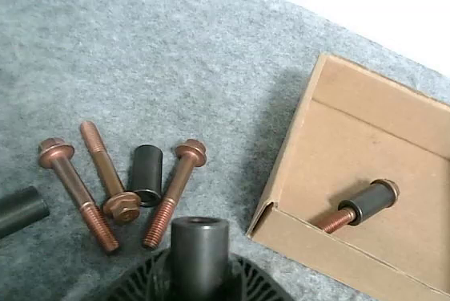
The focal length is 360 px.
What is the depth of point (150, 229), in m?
0.191
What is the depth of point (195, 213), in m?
0.209
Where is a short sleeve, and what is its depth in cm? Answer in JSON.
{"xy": [145, 172], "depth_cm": 20.1}
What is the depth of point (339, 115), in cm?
28.9
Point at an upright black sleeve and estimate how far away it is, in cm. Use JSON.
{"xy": [199, 233], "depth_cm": 11.3}
